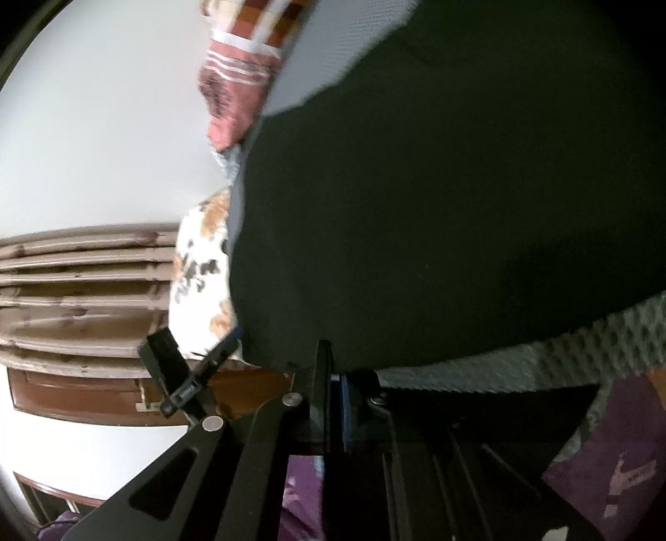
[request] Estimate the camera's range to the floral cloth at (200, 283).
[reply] ~31.5 in
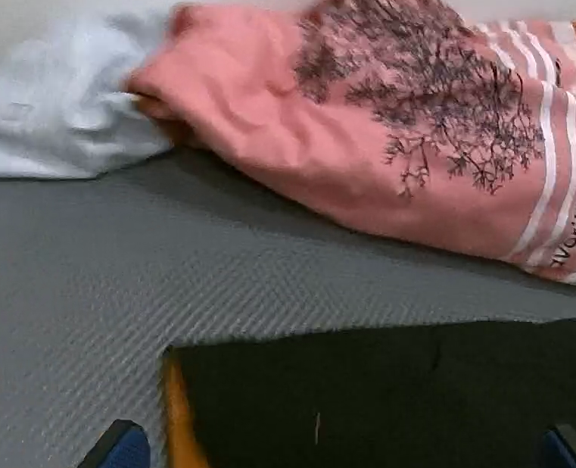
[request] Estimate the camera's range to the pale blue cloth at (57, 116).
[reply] ~10.9 in
